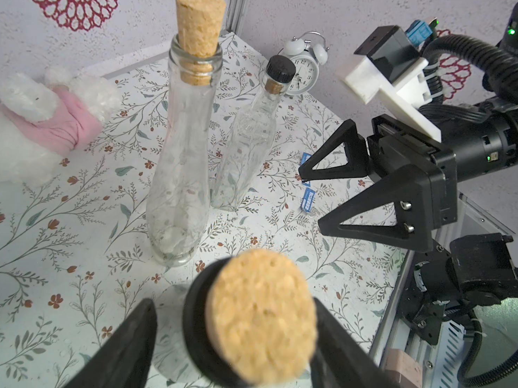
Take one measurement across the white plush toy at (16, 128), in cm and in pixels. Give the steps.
Real size ≈ 14.6 cm
Opposite edges: (15, 74), (18, 182)
Apparent size = √((18 − 15)² + (182 − 74)²) = 108 px
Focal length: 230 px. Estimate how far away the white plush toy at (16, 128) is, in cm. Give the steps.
Depth = focal length × real size ÷ apparent size = 230 × 14.6 ÷ 108 = 31.1 cm
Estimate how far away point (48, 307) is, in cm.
30.2
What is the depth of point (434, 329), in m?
0.398
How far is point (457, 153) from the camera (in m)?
0.175
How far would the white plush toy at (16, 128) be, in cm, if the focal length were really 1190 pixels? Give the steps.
Depth = focal length × real size ÷ apparent size = 1190 × 14.6 ÷ 108 = 160.9 cm
